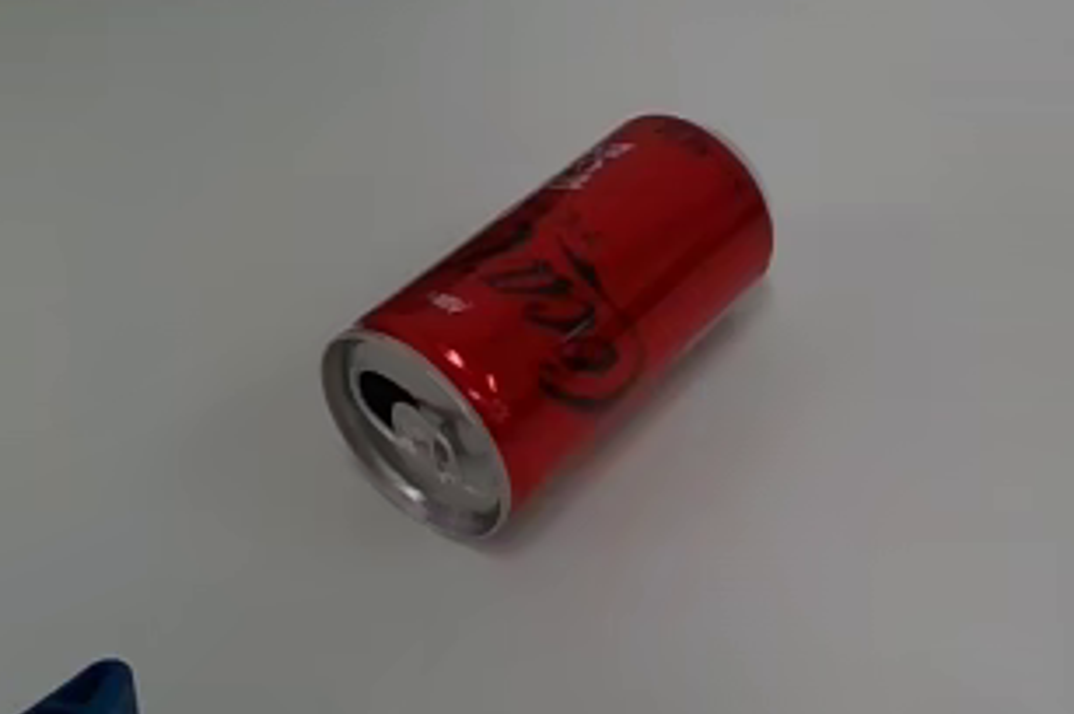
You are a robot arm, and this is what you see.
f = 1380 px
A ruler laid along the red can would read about 4.4 inches.
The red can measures 1.9 inches across.
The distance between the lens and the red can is 10.7 inches.
